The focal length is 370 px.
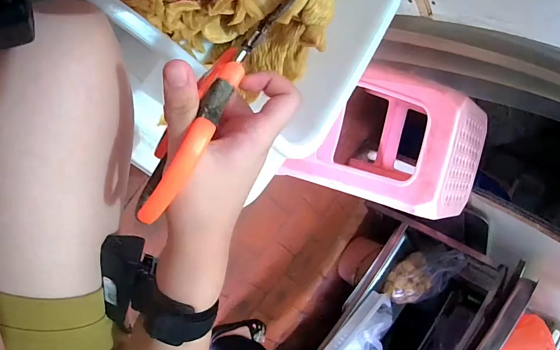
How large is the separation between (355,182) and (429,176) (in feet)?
0.560

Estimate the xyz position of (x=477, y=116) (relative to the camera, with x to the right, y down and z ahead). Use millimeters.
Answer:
(479, -149, 782)

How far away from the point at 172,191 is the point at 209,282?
0.076m

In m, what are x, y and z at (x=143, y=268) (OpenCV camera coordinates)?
(-0.098, 0.067, 0.245)

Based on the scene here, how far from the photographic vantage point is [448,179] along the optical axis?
74.0 cm

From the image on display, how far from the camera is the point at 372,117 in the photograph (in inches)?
47.15

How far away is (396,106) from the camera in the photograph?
112.6 cm

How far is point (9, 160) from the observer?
171mm

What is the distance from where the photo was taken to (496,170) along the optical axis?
218.5 cm

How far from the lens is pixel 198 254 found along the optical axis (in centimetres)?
22.3

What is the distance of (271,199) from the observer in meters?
1.030

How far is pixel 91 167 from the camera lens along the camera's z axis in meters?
0.208

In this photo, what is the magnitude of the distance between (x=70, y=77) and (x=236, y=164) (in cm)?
11.3

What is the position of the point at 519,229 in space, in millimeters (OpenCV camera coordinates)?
(734, 135, 929)

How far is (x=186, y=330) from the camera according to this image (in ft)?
0.760
